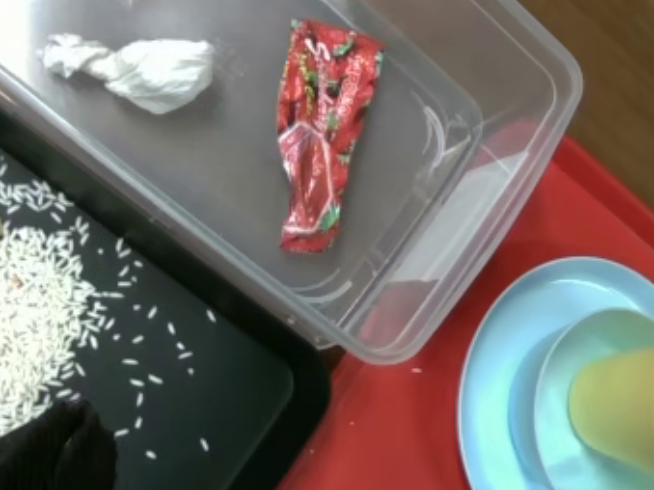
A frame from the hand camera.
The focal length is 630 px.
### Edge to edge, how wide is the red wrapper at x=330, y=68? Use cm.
It measures about 4 centimeters.

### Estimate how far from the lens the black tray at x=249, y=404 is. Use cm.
I'd estimate 32 centimeters.

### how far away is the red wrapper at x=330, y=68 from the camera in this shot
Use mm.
Somewhere near 361 millimeters.

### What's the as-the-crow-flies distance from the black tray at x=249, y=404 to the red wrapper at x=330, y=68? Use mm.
I'd say 189 millimeters.

